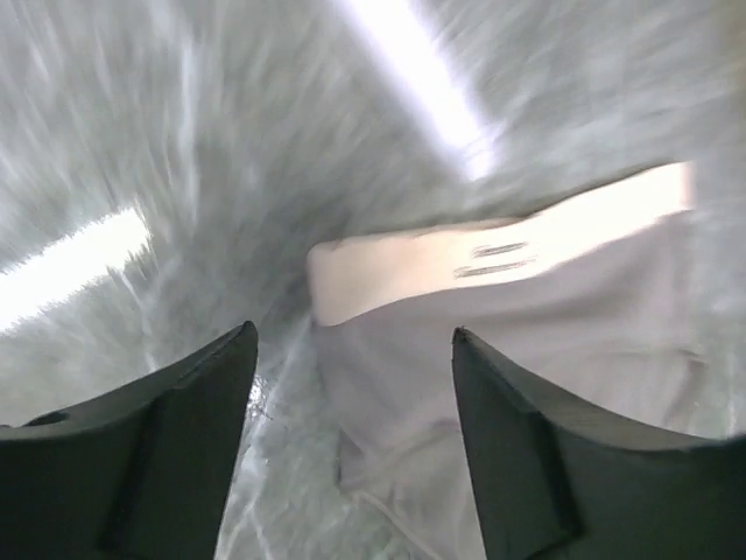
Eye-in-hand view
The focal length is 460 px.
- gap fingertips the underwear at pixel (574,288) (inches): 8.0
